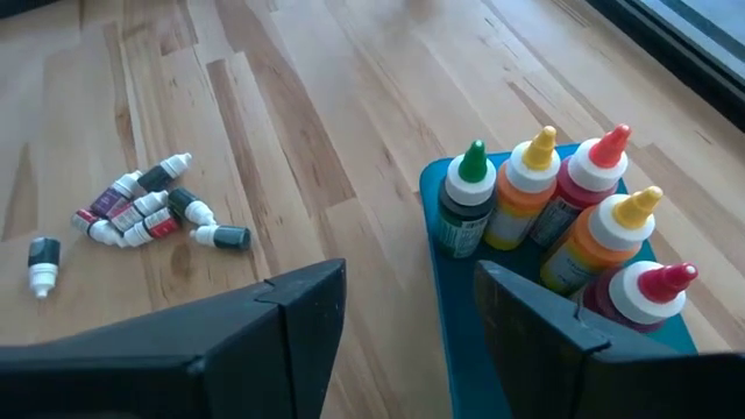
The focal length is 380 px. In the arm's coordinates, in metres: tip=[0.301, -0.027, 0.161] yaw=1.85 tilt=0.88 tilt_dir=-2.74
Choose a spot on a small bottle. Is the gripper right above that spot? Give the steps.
Small bottle: pixel (44, 246)
Spot straight below the gripper: (430, 362)
Gap right in the picture ~ -0.312 m
Gap up in the picture ~ 0.087 m
Picture right, in the arm's axes = (cos(yaw), sin(yaw)) = (cos(1.85), sin(1.85)) = (-0.276, 0.961)
Picture up, in the arm's axes = (-sin(yaw), cos(yaw)) = (-0.961, -0.276)
Move = gap right * picture right + gap up * picture up = -0.312 * (-0.276, 0.961) + 0.087 * (-0.961, -0.276) = (0.003, -0.324) m
Target = tip + move = (0.301, -0.027) + (0.003, -0.324) = (0.304, -0.351) m
Distance to move = sqrt(0.003**2 + (-0.324)**2) = 0.324 m
Lined up (within 0.02 m)? 0.324 >= 0.02, so no
